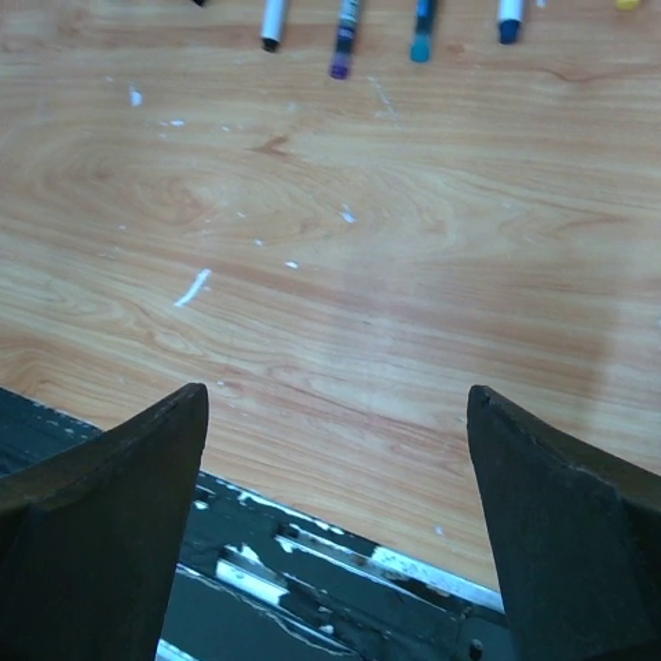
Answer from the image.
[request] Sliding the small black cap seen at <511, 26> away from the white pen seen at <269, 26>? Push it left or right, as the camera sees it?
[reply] Right
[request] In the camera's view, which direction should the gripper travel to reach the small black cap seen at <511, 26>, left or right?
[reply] Right
